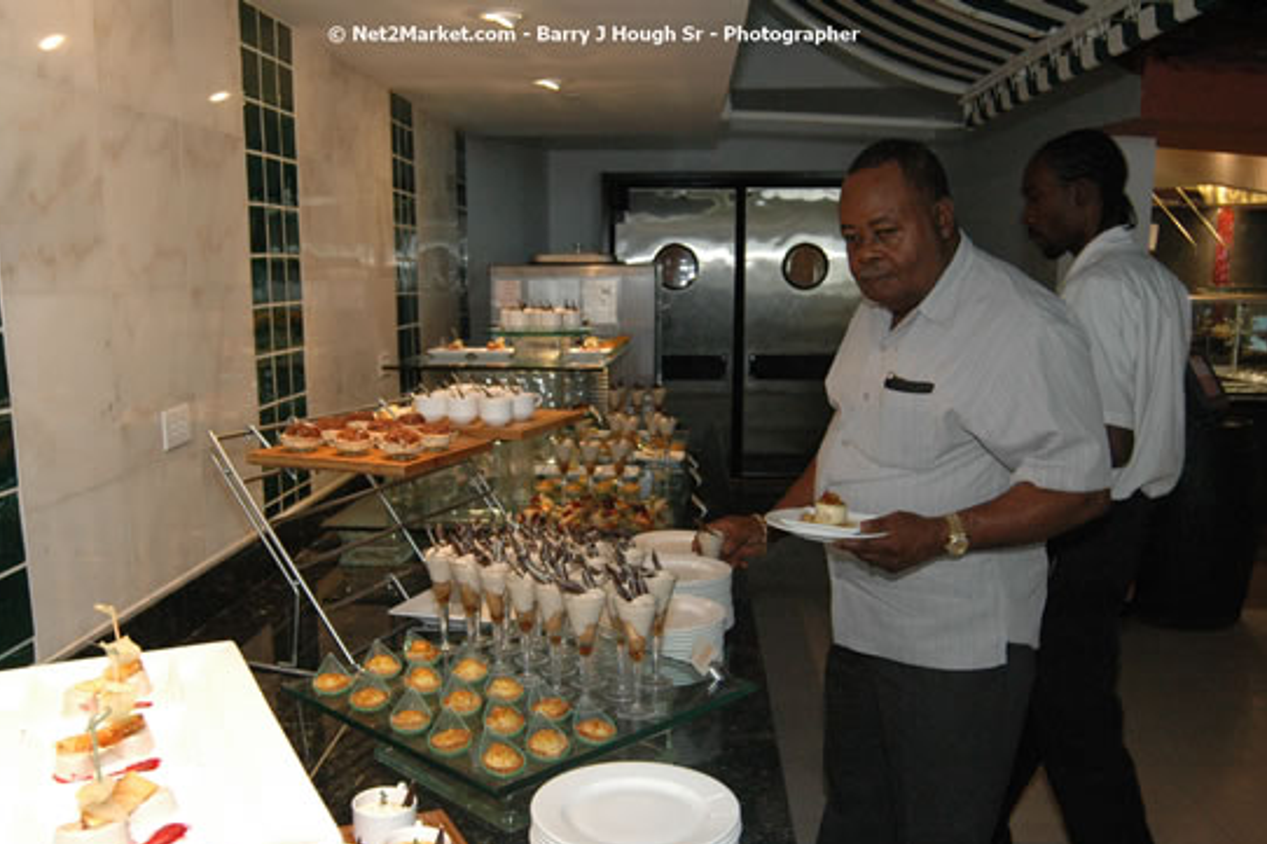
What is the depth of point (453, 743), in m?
1.915
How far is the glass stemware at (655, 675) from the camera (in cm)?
214.5
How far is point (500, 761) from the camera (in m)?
1.839
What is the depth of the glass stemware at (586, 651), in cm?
211.5
